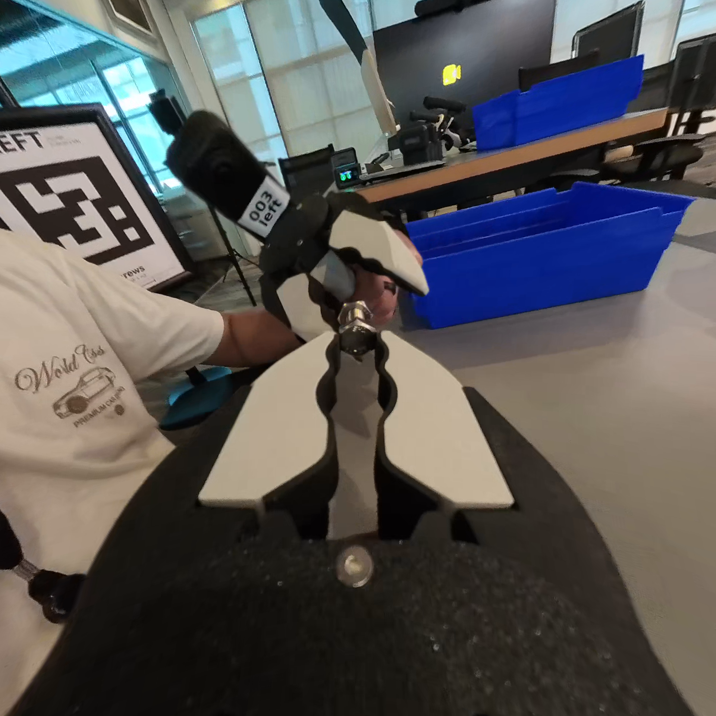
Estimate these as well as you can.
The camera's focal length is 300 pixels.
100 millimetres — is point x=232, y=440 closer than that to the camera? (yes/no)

yes

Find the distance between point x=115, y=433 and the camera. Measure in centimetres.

~34.0 centimetres

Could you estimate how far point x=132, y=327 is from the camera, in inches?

~14.8 inches

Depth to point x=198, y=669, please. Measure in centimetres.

~3.9 centimetres

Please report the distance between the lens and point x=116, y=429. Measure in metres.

~0.344 metres

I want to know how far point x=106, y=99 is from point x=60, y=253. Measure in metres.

~5.444 metres

